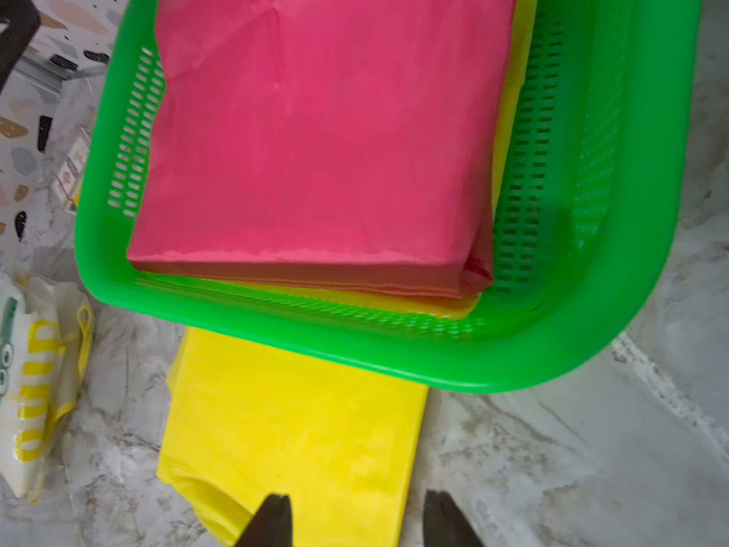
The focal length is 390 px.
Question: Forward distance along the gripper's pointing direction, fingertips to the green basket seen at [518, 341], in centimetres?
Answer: about 5.9 cm

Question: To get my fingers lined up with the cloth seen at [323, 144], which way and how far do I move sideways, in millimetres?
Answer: left 23 mm

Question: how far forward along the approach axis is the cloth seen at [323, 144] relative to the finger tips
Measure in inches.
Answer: about 6.9 in

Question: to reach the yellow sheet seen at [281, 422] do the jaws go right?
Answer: nope

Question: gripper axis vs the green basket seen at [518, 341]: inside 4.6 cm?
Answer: nope

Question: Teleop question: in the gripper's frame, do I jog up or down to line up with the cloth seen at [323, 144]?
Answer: up

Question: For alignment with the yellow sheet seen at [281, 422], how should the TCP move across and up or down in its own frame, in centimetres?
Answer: left 5.9 cm / down 11.8 cm

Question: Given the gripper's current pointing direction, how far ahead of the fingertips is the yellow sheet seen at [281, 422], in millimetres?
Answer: about 151 mm

